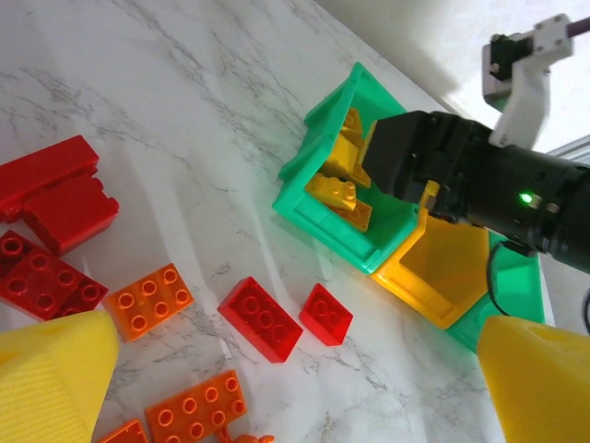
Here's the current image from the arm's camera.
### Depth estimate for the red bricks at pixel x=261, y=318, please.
278 mm

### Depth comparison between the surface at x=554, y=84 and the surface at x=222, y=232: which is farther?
The surface at x=554, y=84

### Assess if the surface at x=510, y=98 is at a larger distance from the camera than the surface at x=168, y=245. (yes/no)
No

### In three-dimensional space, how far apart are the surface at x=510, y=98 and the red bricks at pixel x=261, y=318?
228 mm

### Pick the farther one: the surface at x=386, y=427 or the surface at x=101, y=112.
The surface at x=386, y=427

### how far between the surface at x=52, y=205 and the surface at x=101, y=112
102 mm

